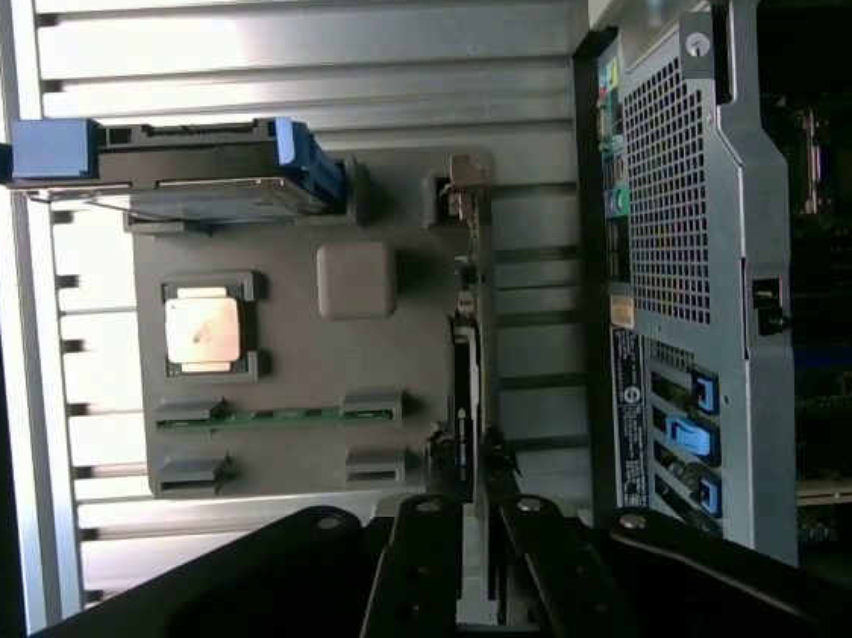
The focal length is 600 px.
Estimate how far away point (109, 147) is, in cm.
21.0
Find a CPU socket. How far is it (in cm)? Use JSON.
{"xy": [208, 308], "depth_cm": 34.5}
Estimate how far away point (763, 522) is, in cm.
20.8
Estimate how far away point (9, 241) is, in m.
0.36
